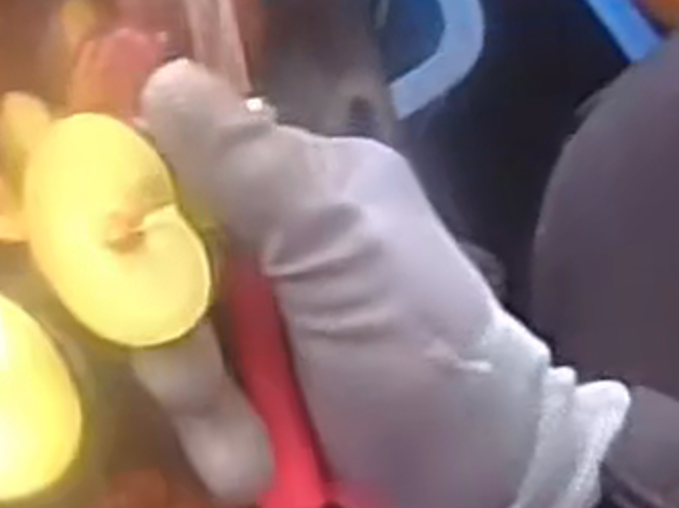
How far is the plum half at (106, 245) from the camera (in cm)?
34.7
